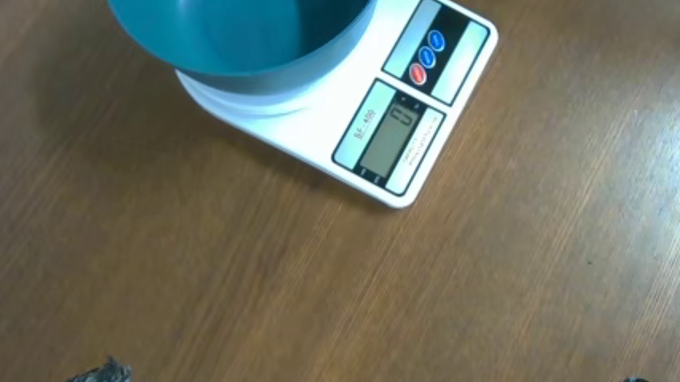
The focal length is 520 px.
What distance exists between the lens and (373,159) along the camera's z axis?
13.83 inches

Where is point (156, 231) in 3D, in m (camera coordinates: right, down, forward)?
(-0.129, 0.029, 0.376)

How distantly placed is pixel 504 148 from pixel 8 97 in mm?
379

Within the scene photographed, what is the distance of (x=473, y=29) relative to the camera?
37.0 centimetres

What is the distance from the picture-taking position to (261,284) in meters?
0.357

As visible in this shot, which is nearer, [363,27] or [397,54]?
[363,27]

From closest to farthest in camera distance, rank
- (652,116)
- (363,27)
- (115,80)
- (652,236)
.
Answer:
(363,27), (652,236), (652,116), (115,80)

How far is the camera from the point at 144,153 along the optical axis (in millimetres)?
394

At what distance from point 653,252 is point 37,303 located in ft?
1.400

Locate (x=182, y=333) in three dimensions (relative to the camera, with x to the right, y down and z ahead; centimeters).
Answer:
(-10.6, 9.7, 35.4)

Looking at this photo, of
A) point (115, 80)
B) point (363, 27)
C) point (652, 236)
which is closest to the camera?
point (363, 27)

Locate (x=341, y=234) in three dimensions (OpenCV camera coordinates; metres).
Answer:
(0.002, 0.031, 0.359)

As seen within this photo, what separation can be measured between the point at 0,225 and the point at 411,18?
1.094 ft

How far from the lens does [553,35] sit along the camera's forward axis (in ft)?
1.250

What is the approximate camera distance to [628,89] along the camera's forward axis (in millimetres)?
363

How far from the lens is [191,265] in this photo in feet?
1.203

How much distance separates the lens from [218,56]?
360mm

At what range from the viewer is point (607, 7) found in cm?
38.2

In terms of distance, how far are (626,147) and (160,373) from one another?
0.357 meters

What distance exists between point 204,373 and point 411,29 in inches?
10.89

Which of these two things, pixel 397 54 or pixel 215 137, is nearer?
pixel 397 54

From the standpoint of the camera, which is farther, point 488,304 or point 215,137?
point 215,137

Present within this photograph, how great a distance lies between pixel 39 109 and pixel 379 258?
0.938ft
